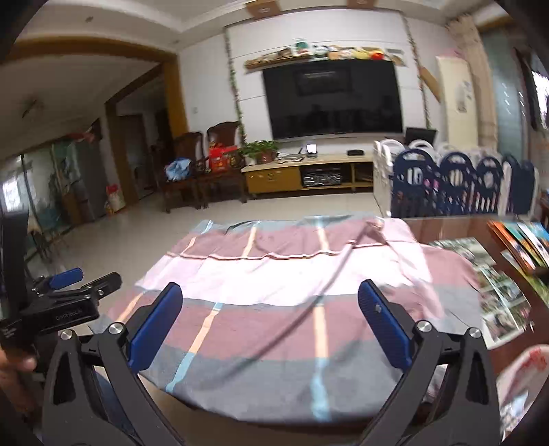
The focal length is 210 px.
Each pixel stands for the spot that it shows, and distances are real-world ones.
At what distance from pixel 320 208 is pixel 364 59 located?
190.6 centimetres

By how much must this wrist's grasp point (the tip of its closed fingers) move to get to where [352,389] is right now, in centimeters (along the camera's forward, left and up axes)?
(4.4, -9.1, -15.6)

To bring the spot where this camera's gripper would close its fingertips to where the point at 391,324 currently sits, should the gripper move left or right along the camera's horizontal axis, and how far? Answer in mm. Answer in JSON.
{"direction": "right", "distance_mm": 48}

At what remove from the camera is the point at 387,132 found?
83.07 inches

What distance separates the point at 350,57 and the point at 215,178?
87.06 inches

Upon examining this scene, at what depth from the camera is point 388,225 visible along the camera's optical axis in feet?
1.663

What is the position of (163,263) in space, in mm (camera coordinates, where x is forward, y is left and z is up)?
(526, 301, -115)

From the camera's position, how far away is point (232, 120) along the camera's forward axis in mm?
2559

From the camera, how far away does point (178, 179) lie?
2.538m

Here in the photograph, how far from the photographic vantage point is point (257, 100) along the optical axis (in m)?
2.342

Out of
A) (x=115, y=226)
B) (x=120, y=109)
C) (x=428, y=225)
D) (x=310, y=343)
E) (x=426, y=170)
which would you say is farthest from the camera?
(x=120, y=109)

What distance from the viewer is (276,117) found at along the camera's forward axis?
7.820 ft

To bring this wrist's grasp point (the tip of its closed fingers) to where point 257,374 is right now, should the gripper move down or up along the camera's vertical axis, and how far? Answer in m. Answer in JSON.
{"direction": "down", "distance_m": 0.165}

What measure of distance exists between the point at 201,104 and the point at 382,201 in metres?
2.638

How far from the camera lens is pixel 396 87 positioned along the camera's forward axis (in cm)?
181.8

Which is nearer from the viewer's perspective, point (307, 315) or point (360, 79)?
point (307, 315)

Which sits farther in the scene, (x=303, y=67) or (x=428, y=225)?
(x=303, y=67)

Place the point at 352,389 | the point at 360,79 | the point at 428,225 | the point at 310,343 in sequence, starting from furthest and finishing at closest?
the point at 360,79 > the point at 428,225 > the point at 310,343 > the point at 352,389

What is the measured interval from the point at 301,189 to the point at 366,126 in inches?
44.50

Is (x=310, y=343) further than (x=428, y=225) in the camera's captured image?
No

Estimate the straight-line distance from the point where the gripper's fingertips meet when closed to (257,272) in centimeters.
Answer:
32.5

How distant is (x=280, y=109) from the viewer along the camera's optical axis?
2.326 meters

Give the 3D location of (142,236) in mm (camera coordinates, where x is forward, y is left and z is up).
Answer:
(2143, 1518, -162)

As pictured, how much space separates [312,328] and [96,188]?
184.53 inches

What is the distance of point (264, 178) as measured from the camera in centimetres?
232.2

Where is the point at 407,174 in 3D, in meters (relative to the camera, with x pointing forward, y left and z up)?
(1.201, -0.927, 0.327)

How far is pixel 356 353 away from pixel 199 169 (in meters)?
2.647
